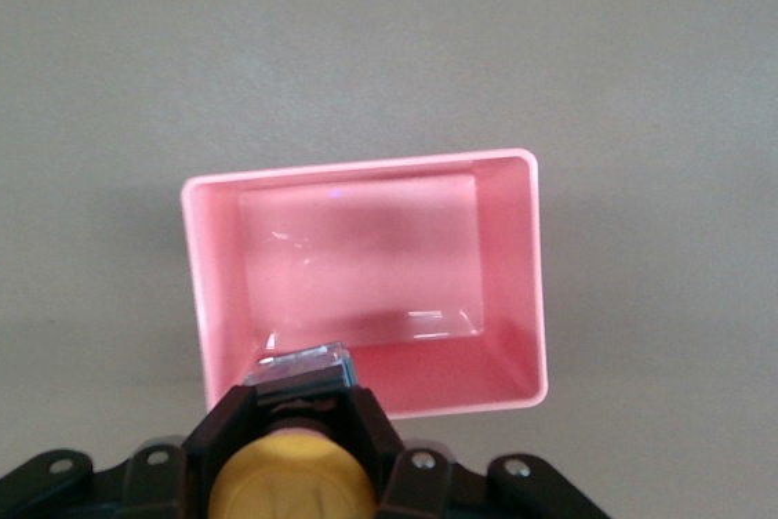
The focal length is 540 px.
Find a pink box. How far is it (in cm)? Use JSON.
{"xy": [502, 289], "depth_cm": 26.5}
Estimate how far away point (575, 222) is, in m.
0.291
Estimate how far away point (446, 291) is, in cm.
29.5
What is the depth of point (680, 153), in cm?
28.7
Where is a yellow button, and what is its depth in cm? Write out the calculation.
Position in the image: (288, 497)
Endpoints: (213, 490), (371, 490)
Size in pixels = 371 - 213 = 158 px
Physical size ≈ 3.5 cm
Distance = focal length × physical size / size in pixels = 540 × 3.5 / 158 = 12.0 cm
